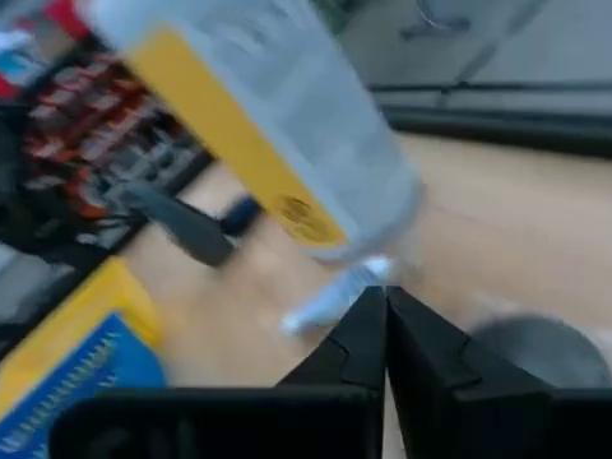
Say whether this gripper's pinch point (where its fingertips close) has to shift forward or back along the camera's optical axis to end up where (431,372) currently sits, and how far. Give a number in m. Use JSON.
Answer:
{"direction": "back", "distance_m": 0.045}

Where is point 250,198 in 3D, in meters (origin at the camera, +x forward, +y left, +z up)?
(0.450, 0.058, 0.033)

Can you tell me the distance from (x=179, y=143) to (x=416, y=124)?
2028 mm

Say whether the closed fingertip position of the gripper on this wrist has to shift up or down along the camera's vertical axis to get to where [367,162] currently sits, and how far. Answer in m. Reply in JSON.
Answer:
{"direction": "up", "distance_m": 0.062}

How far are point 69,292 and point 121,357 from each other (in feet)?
1.281

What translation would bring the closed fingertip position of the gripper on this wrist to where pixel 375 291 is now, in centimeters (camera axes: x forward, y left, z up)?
(-0.8, 0.3, 0.4)

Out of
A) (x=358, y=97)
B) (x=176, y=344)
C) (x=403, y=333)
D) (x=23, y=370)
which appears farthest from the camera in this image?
(x=23, y=370)

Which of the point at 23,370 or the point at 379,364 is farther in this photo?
the point at 23,370

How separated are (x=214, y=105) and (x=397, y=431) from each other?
7.63 inches

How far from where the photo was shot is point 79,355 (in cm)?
34.4

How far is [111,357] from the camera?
0.348m

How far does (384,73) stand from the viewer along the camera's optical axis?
9.991 ft

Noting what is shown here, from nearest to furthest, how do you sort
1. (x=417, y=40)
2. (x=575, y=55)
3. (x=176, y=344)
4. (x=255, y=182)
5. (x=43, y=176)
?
(x=255, y=182) → (x=176, y=344) → (x=43, y=176) → (x=575, y=55) → (x=417, y=40)

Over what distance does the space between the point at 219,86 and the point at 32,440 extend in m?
0.321

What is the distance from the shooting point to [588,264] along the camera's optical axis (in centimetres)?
19.2

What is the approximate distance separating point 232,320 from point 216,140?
16.5 cm

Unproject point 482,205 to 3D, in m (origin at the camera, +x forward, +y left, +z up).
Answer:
(0.265, -0.118, 0.016)

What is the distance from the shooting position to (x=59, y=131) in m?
1.948

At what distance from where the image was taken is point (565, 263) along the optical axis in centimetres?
20.0

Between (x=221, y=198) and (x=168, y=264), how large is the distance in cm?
11.6

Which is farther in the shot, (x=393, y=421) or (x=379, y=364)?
(x=393, y=421)

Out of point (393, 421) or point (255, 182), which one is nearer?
point (393, 421)

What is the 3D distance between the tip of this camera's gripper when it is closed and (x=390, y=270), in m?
0.146

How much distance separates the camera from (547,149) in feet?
0.856

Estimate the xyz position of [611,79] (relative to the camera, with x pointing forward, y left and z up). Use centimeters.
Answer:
(149.3, -118.1, 58.1)

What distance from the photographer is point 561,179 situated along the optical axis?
0.239 meters

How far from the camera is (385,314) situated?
8.5cm
